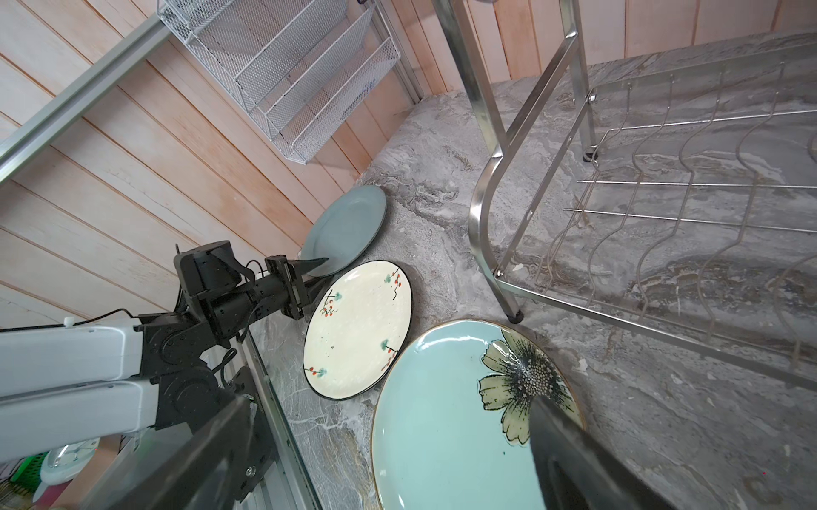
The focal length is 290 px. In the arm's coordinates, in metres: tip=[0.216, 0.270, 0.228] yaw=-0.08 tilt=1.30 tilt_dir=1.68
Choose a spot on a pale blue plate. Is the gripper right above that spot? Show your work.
Pale blue plate: pixel (447, 461)
Where the gripper would land: (543, 498)
Gap right in the image ≈ -0.076 m
Gap up in the image ≈ 0.028 m
Image right, in the arm's axes = (cos(yaw), sin(yaw)) = (cos(-0.08), sin(-0.08)) = (0.997, -0.080)
Image up, in the arm's axes = (-sin(yaw), cos(yaw)) = (0.080, 0.997)
Move = gap right × image right + gap up × image up = -0.076 × (0.997, -0.080) + 0.028 × (0.080, 0.997) = (-0.074, 0.034) m
Goal = tip + move = (0.216, 0.270) + (-0.074, 0.034) = (0.142, 0.304) m
Distance to move = √((-0.074)² + 0.034²) = 0.081 m
Lined up (within 0.02 m)? 0.081 ≥ 0.02, so no
